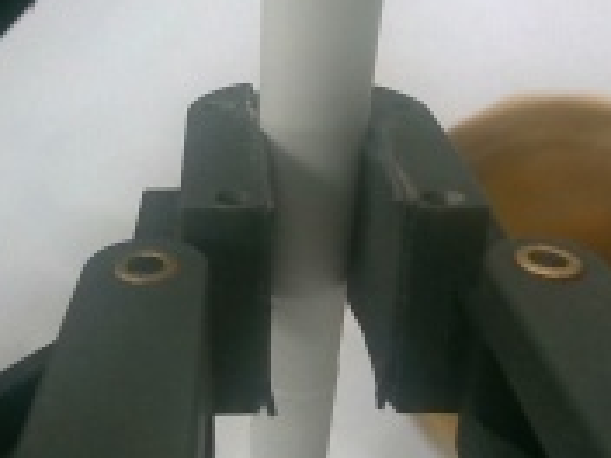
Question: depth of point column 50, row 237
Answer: Its depth is about 34.6 centimeters.

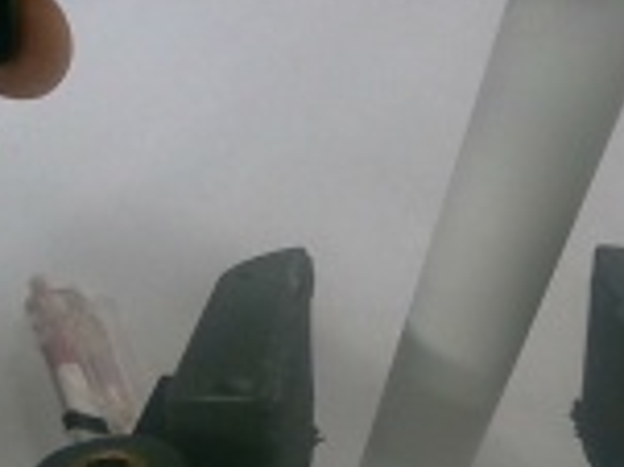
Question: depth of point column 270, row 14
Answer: Its depth is about 28.0 centimeters.

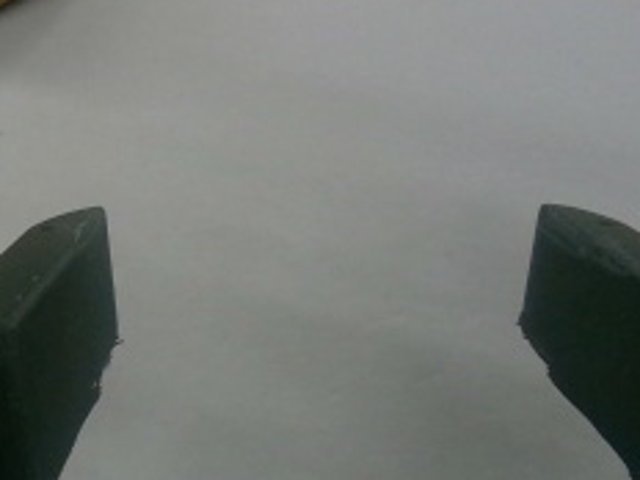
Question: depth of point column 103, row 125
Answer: Its depth is about 16.0 centimeters.

